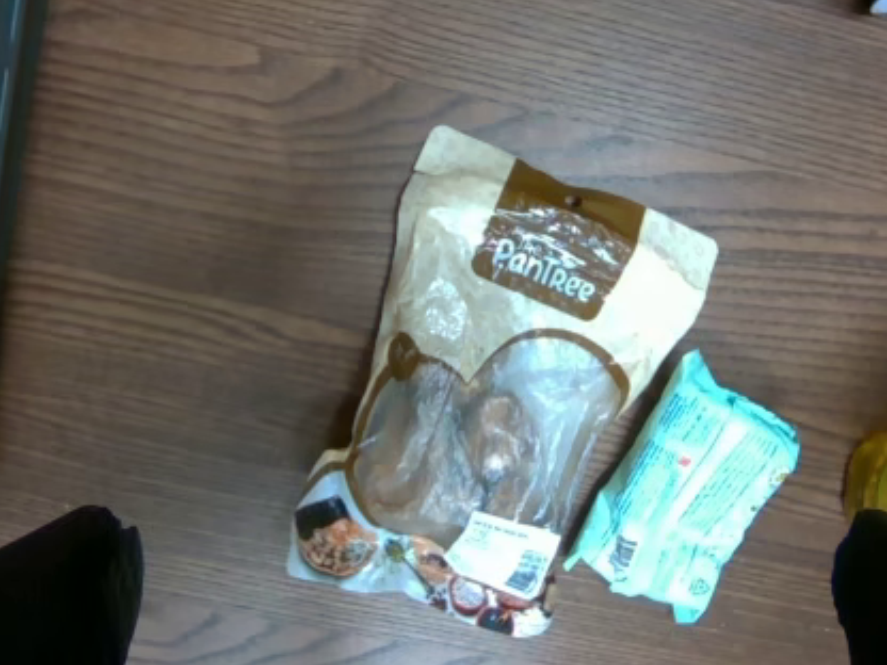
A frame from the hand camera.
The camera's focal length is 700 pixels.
The brown snack bag located at <549, 278> from the teal packet located at <704, 469>, distance? Approximately 12.1 cm.
In the real world, how wide is the teal packet located at <704, 469>? Around 7.1 cm, I'd say.
Can u tell how long the teal packet located at <704, 469> is Around 11.6 cm, longest side.
For this image, determine the depth of the teal packet located at <704, 469>. It's 33.9 cm away.
